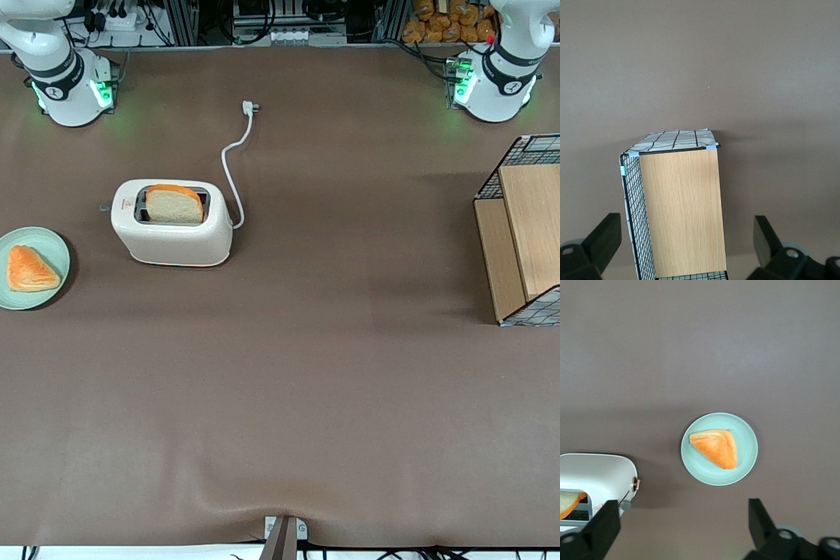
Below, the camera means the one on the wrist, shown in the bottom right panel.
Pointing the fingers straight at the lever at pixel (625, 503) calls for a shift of sixteen centimetres left and eighteen centimetres down.
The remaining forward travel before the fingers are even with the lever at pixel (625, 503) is thirty-three centimetres.
